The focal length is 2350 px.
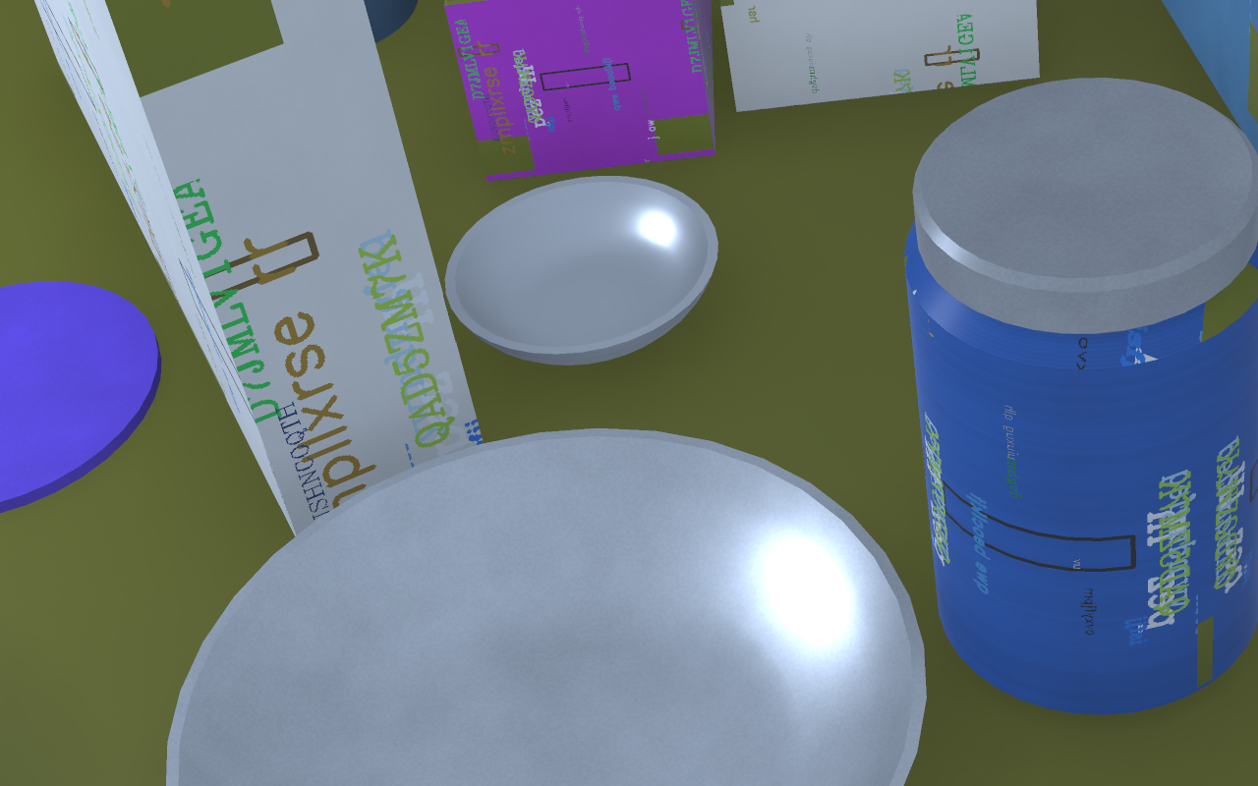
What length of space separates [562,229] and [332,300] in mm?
131

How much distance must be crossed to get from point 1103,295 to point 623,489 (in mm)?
176

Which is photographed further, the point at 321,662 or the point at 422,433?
the point at 422,433

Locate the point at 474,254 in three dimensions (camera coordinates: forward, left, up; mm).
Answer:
(701, 46, 41)

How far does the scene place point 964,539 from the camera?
53.6cm

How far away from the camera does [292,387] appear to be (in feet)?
1.998

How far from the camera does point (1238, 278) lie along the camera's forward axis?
0.486 m

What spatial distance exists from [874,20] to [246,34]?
25.5 cm

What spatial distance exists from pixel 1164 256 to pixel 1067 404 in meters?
0.037

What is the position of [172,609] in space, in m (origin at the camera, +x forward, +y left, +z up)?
(0.633, 0.123, -0.058)

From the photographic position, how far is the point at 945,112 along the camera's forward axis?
0.744m

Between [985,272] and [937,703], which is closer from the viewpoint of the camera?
[985,272]

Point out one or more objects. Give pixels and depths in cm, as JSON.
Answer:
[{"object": "jar", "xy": [1090, 390], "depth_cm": 48.3}]

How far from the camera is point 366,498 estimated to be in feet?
1.990

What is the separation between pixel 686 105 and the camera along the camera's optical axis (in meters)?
0.732

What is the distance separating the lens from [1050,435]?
494mm

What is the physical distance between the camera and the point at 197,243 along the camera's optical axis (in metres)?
0.571

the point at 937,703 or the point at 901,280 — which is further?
the point at 901,280
